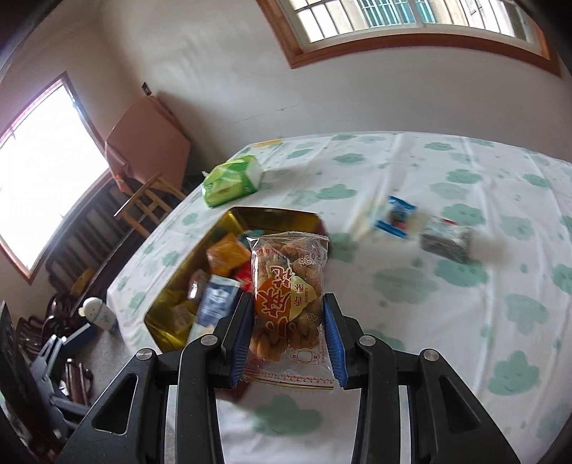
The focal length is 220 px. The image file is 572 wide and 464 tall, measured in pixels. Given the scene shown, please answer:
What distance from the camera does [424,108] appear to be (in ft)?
2.55

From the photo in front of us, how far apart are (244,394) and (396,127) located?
1251mm

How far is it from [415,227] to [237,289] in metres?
0.23

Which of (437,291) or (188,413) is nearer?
(188,413)

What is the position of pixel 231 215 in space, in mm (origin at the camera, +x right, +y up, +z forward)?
(-93, 45, 358)

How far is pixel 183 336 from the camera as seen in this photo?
0.26 metres

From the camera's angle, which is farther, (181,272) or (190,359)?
(181,272)

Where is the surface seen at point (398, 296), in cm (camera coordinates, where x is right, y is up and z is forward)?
(11.5, -5.7, 20.3)

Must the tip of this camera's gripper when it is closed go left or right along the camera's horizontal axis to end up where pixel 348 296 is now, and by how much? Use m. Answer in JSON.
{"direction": "right", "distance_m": 0.065}

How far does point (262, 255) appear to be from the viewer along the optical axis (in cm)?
13.6

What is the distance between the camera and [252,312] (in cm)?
10.8

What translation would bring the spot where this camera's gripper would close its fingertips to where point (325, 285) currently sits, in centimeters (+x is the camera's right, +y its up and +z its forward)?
(4.3, -1.4, 12.0)

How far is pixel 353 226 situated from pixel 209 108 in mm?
1881

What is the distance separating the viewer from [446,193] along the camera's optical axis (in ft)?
0.86

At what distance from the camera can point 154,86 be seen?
1621 millimetres

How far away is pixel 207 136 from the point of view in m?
1.89

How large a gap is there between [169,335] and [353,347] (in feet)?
0.91

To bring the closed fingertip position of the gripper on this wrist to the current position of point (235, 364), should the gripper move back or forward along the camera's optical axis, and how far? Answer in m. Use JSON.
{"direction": "back", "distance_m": 0.057}

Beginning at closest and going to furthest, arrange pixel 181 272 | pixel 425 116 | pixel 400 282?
pixel 400 282 < pixel 181 272 < pixel 425 116

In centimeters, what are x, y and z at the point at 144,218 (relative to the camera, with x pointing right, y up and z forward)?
(-155.2, 25.3, 203.5)

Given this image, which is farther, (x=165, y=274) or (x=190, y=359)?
(x=165, y=274)

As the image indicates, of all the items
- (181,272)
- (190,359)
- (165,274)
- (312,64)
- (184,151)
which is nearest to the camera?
(190,359)

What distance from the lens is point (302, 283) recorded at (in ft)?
0.39

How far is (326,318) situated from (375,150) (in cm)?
42.7

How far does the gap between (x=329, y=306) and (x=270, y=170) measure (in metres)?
0.47

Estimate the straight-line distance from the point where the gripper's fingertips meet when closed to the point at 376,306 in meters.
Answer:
0.12

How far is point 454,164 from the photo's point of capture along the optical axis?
0.970ft
